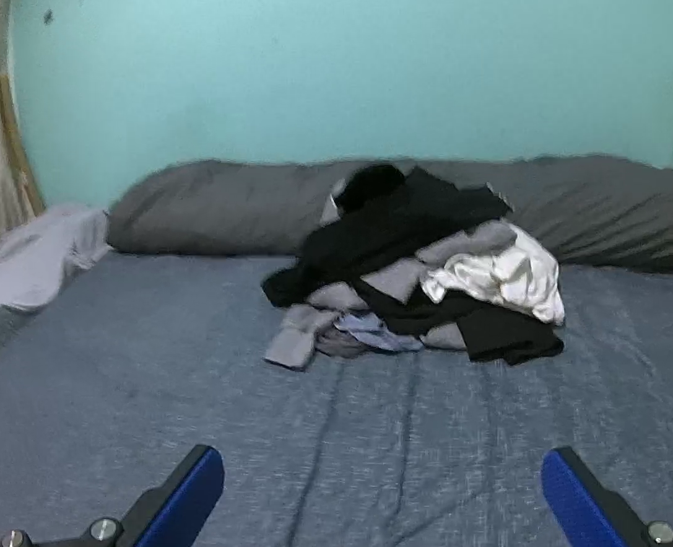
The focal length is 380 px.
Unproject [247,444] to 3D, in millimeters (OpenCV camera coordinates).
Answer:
(-120, 216, 451)

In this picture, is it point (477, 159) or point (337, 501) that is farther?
point (477, 159)

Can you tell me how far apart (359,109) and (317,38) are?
0.272m

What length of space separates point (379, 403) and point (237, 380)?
0.739 ft

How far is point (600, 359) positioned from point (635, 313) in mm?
185

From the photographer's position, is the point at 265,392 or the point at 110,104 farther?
the point at 110,104

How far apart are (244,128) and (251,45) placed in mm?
288

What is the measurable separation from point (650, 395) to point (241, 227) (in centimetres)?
91.7

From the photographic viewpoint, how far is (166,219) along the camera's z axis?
1006mm

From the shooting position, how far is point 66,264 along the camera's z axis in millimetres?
1044

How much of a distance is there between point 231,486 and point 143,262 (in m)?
0.833

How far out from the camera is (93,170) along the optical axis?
1.378m

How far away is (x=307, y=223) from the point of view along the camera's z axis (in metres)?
0.880

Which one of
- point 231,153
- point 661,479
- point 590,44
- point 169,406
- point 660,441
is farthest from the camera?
point 231,153

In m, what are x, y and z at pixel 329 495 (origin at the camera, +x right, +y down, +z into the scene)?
(-0.013, 0.246, 0.374)

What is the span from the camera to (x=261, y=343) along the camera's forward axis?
25.15 inches

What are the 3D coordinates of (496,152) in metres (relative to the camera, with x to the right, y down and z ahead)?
(0.456, -0.373, 1.019)

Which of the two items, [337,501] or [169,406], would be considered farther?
[169,406]

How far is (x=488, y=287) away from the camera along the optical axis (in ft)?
1.924

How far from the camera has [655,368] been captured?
0.441 meters

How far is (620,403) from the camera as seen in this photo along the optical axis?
40.7 centimetres

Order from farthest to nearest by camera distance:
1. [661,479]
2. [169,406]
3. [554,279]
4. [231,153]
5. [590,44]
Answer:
[231,153], [590,44], [554,279], [169,406], [661,479]

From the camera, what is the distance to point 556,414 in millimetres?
420
